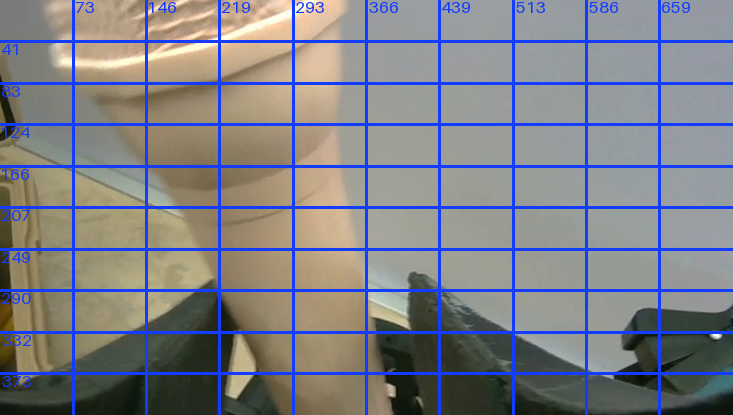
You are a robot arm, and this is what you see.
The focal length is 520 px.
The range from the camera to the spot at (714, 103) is 13.9 in.
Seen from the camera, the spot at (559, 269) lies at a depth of 19.9 in.
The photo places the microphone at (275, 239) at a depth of 3.9 in.
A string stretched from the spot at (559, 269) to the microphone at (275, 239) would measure 17.9 in.
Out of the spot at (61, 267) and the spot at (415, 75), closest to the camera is the spot at (415, 75).
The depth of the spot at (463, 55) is 14.9 in.
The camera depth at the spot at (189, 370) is 3.6 in.
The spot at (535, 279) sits 20.6 in from the camera.
